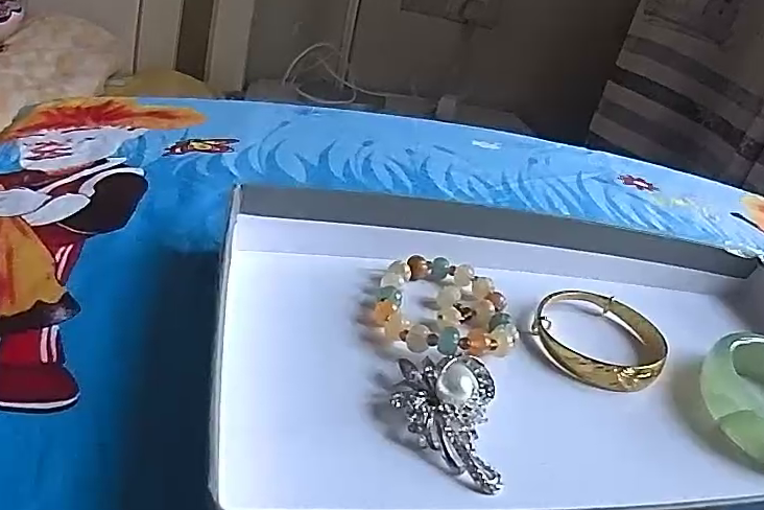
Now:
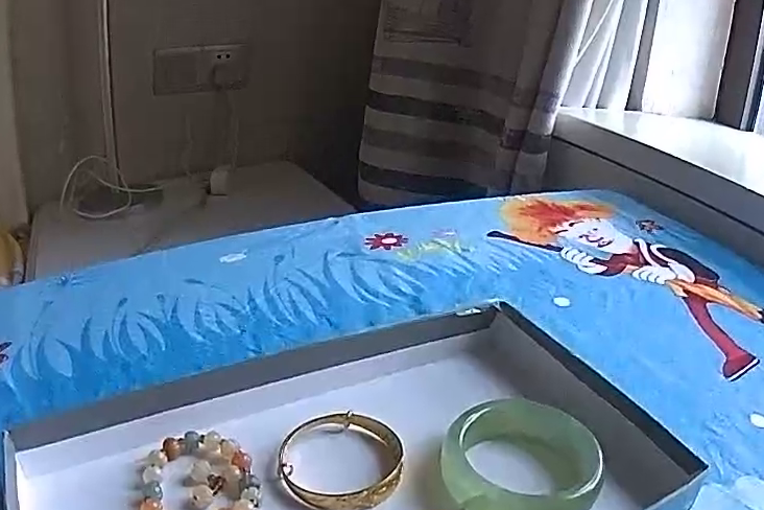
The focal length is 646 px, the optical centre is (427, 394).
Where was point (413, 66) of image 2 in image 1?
[667, 53]
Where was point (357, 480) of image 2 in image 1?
[613, 362]
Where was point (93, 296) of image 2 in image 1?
[336, 130]
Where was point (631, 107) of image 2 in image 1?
out of view
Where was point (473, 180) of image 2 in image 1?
hidden
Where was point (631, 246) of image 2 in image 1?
out of view
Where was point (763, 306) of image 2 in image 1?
out of view
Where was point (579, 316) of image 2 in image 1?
out of view
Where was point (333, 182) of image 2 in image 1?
hidden
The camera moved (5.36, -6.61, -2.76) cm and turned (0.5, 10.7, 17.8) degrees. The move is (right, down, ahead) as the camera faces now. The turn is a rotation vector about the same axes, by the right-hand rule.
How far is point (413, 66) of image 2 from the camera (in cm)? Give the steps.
Same point in image 1: (667, 53)
Lens distortion: too large to triangulate
Depth ≈ 91.4 cm
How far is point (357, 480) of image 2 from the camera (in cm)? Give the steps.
Same point in image 1: (613, 362)
Lens distortion: small
Corrected for the turn = (613, 362) rotated by (-0.5, -10.7, -17.8) degrees = (472, 333)
Shift in y = 333 - 480 = -147 px
Pixels from centre = 333 - 394 = -61 px
Depth = (focal length · move down - pixels from centre · move ahead) / shift = (646 · (-6.61) - (-61) · (-2.76)) / (-147) = (-4270.06 - 168.36) / (-147) = -4438.42 / (-147) = 30.2 cm
